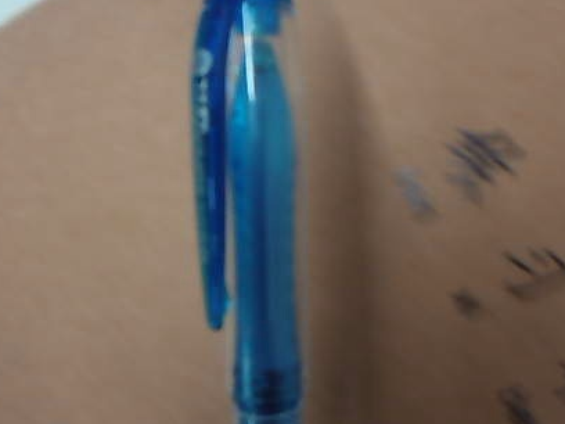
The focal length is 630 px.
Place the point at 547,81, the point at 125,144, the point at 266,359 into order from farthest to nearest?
the point at 125,144 → the point at 547,81 → the point at 266,359

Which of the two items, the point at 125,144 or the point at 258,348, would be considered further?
the point at 125,144

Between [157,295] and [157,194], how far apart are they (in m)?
0.02

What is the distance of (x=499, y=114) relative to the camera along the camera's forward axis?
120 mm

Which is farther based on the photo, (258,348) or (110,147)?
(110,147)

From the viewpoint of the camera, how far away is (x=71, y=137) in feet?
0.47

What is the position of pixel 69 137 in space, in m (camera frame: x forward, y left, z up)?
(0.145, 0.047, 0.016)

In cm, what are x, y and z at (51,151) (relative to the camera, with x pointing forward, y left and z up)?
(14.6, 5.1, 1.3)

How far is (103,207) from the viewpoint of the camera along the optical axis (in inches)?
5.56

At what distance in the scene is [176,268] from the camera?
5.31 inches

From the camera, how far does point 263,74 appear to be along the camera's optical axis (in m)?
0.09

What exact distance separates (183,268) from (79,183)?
31mm

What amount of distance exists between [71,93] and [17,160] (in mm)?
20

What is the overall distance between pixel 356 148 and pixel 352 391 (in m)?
0.05

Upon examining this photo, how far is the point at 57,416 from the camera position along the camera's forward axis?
140mm

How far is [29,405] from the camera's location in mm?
142

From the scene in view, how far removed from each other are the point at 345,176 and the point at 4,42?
8.7 centimetres

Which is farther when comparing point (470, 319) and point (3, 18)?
point (3, 18)

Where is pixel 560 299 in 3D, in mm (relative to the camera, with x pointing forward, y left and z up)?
(114, -52, -16)

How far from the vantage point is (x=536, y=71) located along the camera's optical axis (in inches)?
4.67

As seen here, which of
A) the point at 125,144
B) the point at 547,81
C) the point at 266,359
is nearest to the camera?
the point at 266,359

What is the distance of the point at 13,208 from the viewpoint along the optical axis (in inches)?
5.82

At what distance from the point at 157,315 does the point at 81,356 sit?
0.02 m
